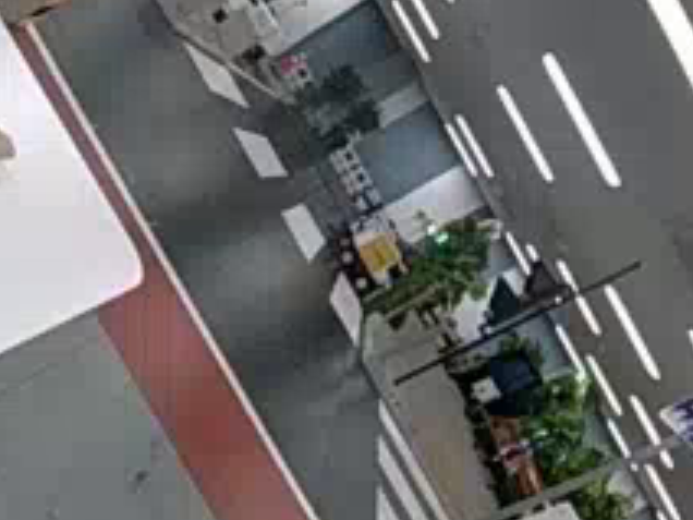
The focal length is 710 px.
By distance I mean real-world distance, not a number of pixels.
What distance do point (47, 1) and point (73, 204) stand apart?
2709 millimetres

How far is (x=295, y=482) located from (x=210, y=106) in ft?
13.26

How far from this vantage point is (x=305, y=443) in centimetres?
377.8

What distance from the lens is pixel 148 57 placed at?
5.00 metres

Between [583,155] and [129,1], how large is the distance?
432.5 centimetres

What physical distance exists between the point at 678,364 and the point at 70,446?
7339mm

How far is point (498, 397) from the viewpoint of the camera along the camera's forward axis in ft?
44.31

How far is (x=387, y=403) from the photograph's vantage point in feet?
22.21

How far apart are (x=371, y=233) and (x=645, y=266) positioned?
3216mm

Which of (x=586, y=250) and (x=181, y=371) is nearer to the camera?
(x=181, y=371)

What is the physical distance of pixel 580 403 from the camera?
1301.6cm

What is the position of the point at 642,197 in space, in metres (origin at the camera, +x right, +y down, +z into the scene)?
(2.338, -0.491, 6.059)

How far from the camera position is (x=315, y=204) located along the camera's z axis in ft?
31.94

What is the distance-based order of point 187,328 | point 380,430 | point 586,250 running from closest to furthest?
1. point 187,328
2. point 380,430
3. point 586,250

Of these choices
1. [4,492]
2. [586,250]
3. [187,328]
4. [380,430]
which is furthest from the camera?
[586,250]

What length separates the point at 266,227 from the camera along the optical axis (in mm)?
5911

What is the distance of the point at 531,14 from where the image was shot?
6.25 m

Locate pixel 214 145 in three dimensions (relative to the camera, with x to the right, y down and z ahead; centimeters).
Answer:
(-106.4, -90.6, 557.9)

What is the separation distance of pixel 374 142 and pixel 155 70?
25.605 feet

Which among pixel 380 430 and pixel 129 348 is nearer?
pixel 129 348

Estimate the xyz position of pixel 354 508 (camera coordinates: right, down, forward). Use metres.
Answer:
(0.035, 1.419, 4.041)

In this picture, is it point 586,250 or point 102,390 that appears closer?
point 102,390

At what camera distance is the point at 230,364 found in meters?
3.33
